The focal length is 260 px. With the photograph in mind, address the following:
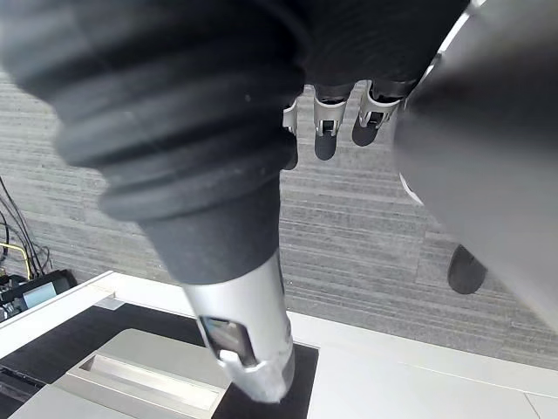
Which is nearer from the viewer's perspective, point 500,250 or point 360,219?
point 500,250

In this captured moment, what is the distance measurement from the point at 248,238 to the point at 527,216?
5.9cm

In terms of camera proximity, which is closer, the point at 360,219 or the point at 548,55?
the point at 548,55

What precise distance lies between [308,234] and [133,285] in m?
0.549

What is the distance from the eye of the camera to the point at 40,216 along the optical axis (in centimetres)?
92.6

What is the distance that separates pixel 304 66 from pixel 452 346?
73.3 centimetres

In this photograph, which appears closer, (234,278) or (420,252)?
(234,278)

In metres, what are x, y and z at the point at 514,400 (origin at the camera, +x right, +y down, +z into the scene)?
(0.442, 0.330, 0.467)

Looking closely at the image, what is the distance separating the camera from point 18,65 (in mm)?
41

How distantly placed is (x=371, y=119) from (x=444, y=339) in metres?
0.640

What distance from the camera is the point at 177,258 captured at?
0.060 m

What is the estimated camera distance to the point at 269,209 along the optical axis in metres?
0.068

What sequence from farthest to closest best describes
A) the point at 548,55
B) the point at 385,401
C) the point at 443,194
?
the point at 385,401
the point at 443,194
the point at 548,55

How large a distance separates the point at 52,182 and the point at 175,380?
80.0cm

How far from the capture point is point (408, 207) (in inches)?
24.08

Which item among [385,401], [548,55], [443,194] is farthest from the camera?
[385,401]

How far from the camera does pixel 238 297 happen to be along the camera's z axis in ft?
0.219

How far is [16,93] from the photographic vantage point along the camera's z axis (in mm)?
851

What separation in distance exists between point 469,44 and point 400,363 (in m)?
0.641

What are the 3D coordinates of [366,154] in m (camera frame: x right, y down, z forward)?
(0.219, -0.152, 0.613)

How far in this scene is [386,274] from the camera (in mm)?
654

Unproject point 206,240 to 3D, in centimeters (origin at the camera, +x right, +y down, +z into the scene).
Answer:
(-1.5, 0.5, 6.0)

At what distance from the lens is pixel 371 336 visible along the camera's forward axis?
24.13 inches
